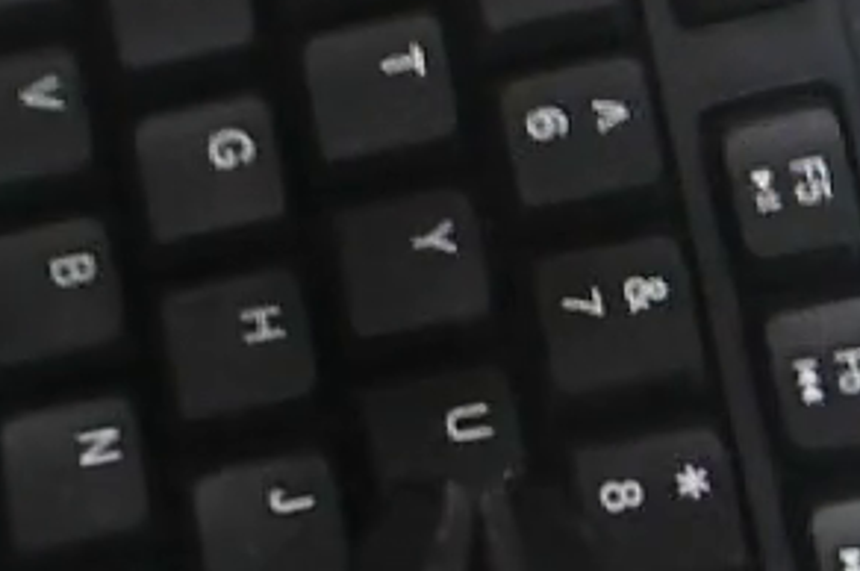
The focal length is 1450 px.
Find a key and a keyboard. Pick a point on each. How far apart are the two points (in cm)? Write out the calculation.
Key: at (75, 457), depth ≈ 14.6 cm
Keyboard: at (242, 69), depth ≈ 15.0 cm
Difference in the image plane ≈ 4.3 cm
Depth difference = 15.0 - 14.6 = 0.4 cm
Distance = √(difference in the image plane² + depth difference²) = √(4.3² + 0.4²) = 4.3 cm
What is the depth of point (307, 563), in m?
0.14
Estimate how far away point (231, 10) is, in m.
0.15
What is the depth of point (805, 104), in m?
0.14
